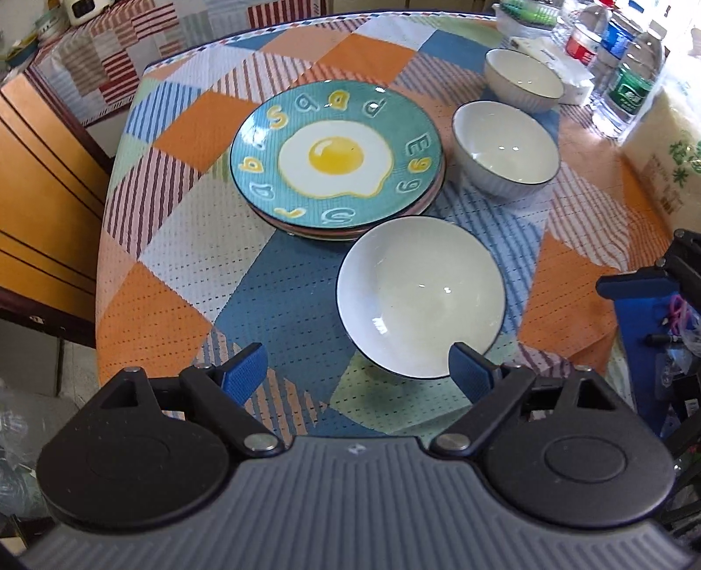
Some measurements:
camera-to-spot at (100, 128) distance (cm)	106.6
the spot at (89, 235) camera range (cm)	46.3
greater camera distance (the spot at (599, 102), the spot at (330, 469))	spot at (599, 102)
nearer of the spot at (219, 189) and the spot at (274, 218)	spot at (274, 218)
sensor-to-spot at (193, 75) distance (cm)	42.0
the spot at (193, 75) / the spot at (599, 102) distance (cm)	66.0
